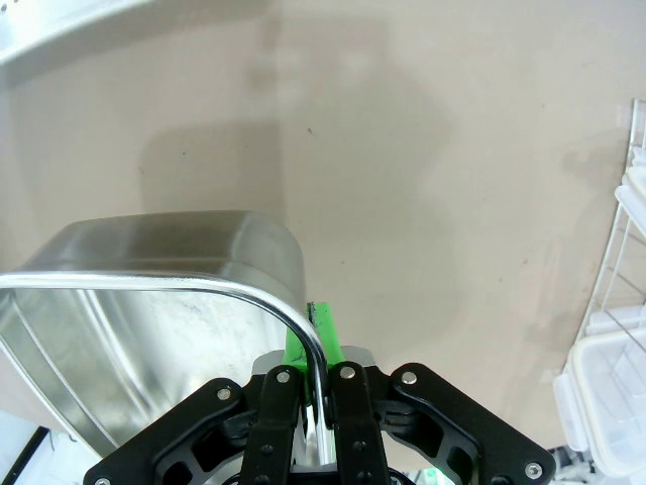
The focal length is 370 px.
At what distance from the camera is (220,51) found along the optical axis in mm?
210

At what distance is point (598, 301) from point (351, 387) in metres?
0.316

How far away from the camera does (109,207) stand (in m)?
0.258

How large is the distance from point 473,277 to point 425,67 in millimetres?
163

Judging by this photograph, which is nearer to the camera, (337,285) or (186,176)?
(186,176)

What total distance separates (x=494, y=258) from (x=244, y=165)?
20.0 centimetres

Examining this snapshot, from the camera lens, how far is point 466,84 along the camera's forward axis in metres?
0.214

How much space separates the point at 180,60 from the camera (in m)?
0.211

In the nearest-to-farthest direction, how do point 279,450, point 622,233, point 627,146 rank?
point 279,450, point 627,146, point 622,233

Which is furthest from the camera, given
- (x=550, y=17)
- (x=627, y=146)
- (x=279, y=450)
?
(x=627, y=146)

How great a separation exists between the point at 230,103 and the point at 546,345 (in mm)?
348

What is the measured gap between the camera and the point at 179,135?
234mm

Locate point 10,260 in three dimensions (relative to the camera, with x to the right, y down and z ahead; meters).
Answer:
(-0.326, 0.010, 0.283)

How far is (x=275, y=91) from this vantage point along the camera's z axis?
22.1cm

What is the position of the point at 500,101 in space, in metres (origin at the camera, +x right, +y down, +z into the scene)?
(0.122, -0.102, 0.217)

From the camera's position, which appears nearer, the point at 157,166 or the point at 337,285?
the point at 157,166

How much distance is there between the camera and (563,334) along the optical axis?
301 millimetres

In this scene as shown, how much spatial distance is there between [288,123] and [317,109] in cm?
2.1

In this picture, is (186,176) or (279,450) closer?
(279,450)

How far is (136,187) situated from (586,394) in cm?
39.1

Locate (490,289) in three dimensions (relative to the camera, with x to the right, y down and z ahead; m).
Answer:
(0.138, 0.032, 0.280)

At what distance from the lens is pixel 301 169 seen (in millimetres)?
243

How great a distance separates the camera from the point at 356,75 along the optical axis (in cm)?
21.6
